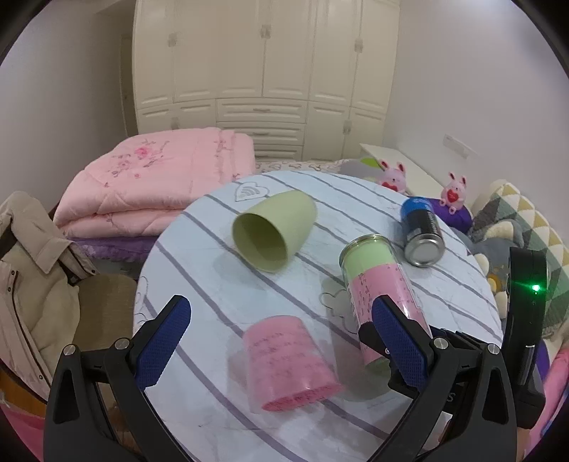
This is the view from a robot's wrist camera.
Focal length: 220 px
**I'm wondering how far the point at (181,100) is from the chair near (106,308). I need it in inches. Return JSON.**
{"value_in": 70.1}

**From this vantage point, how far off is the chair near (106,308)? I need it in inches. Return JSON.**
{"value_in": 17.8}

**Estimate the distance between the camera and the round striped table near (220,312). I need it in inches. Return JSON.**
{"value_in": 8.4}

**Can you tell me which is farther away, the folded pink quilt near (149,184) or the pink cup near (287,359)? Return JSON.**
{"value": "folded pink quilt"}

